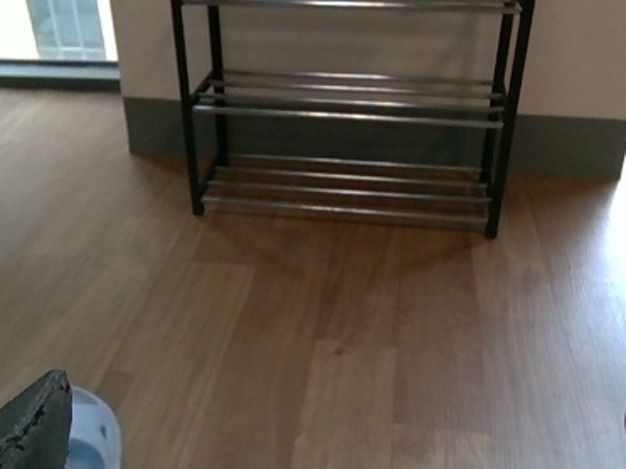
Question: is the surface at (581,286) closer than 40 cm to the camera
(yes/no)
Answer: No

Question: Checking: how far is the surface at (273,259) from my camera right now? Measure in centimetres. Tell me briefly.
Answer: The z-distance from the camera to the surface at (273,259) is 104.6 cm.

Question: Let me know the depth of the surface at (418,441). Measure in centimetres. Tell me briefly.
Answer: The camera is separated from the surface at (418,441) by 74.9 cm.

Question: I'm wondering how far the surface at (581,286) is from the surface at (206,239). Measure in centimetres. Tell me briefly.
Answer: The surface at (206,239) and the surface at (581,286) are 58.4 cm apart.

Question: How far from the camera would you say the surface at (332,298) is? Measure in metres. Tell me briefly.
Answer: In camera coordinates, the surface at (332,298) has a depth of 0.966 m.

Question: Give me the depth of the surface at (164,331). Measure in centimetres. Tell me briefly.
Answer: Seen from the camera, the surface at (164,331) lies at a depth of 89.6 cm.

